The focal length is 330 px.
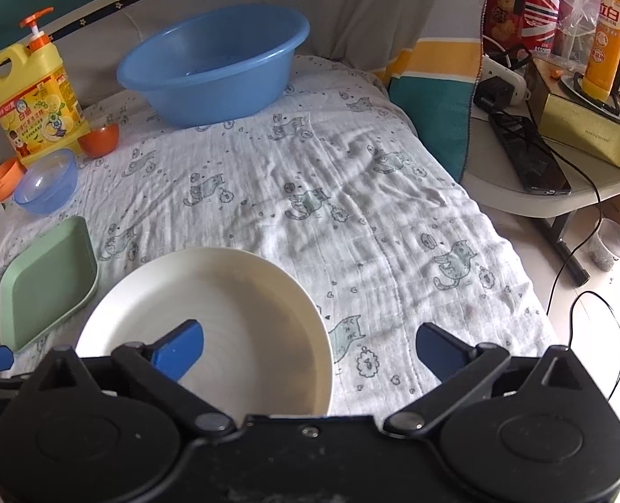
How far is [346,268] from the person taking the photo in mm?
244

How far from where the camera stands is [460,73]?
1.120 ft

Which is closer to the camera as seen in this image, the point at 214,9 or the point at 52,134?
the point at 52,134

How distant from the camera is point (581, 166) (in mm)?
363

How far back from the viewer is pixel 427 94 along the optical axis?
40.1cm

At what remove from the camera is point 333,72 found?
0.457 metres

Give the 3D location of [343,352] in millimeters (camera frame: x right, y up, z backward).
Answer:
(22, -65, -204)

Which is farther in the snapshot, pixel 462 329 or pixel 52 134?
pixel 52 134

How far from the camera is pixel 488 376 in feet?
0.225

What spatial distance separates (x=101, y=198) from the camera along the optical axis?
13.34 inches

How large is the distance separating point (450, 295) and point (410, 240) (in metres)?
0.056

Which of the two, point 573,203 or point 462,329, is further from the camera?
point 573,203

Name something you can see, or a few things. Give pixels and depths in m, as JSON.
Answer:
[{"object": "biscuit tin", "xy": [514, 0], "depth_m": 0.428}, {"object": "small side table", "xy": [515, 184], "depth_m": 0.360}, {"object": "blue plastic washbasin", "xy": [212, 62], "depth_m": 0.492}]

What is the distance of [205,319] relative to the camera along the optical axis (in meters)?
0.225

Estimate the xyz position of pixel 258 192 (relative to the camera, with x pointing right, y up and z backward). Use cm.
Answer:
(-4.8, 5.6, -30.6)

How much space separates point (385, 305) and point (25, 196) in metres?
0.459

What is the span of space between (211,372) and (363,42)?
21.50 inches

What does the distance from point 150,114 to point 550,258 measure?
1.049m
